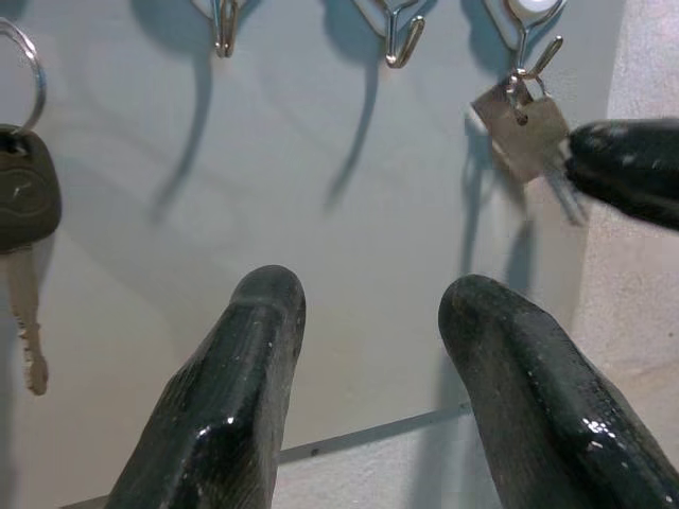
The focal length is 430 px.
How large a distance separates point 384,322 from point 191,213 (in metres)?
0.085

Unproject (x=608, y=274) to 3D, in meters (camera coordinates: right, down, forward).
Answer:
(0.137, 0.010, 0.221)

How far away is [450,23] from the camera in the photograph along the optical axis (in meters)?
0.152

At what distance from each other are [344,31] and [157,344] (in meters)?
0.120

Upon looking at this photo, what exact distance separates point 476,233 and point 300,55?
3.83 inches

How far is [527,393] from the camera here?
0.211 ft

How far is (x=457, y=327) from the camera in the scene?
96 mm

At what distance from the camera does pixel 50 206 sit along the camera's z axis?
0.119 m

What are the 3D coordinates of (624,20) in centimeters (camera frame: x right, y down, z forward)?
(12.0, -10.0, 18.4)

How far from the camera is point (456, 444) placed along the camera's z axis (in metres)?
0.216

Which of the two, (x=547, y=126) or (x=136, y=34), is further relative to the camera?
(x=547, y=126)

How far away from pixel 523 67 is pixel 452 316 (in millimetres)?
120

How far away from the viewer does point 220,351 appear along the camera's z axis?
0.216 feet

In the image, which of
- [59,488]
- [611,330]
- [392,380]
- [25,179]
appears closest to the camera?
[25,179]

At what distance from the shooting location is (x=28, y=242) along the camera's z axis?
120mm

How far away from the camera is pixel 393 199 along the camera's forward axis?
161mm

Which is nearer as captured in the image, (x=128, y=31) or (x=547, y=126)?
(x=128, y=31)

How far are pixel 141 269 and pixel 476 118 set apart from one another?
0.428ft

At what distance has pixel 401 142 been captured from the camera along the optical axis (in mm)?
156

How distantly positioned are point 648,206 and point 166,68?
17.6cm

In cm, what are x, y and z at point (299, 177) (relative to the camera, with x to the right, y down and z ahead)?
(-1.5, -2.6, 14.6)

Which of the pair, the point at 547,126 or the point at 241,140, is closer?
the point at 241,140

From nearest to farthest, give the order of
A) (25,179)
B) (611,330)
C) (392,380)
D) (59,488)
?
(25,179)
(59,488)
(392,380)
(611,330)
